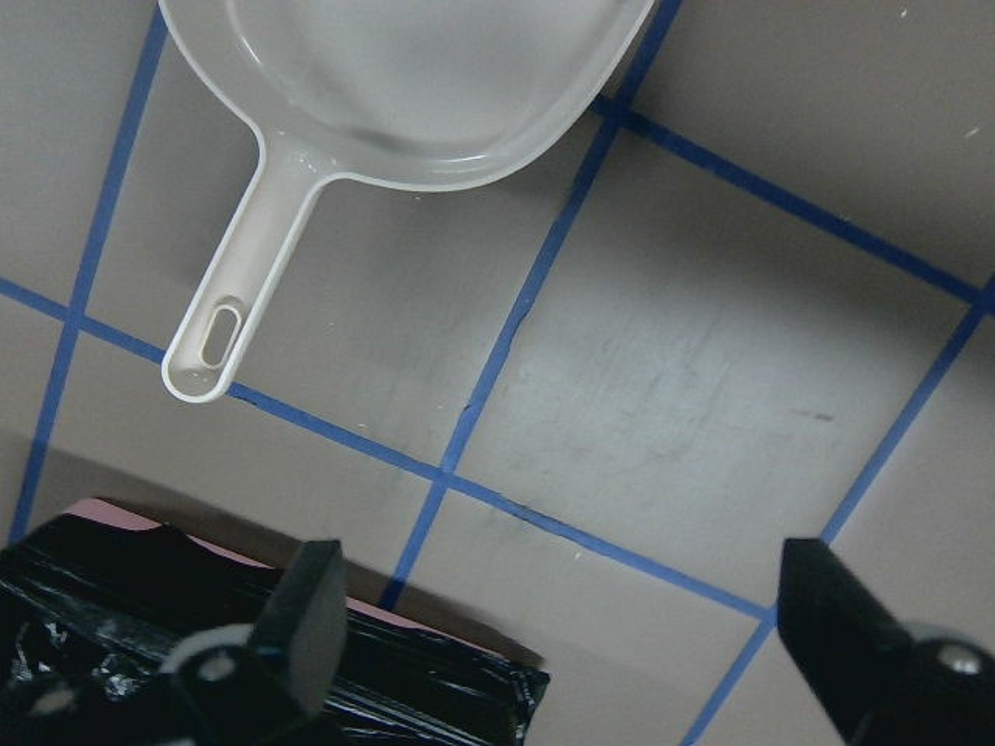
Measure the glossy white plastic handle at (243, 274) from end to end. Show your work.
Real span ≈ 13.3 cm
Edge pixels: (188, 402), (301, 144)
Span in the image = √((301 − 188)² + (402 − 144)²) = 282 px
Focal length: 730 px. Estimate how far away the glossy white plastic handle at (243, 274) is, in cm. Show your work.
Depth = focal length × real span ÷ span in the image = 730 × 13.3 ÷ 282 = 34.4 cm
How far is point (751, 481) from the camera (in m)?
0.454
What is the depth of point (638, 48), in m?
0.384
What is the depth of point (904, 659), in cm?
10.1
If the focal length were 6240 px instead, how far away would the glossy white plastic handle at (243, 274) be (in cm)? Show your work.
Depth = focal length × real span ÷ span in the image = 6240 × 13.3 ÷ 282 = 294.3 cm
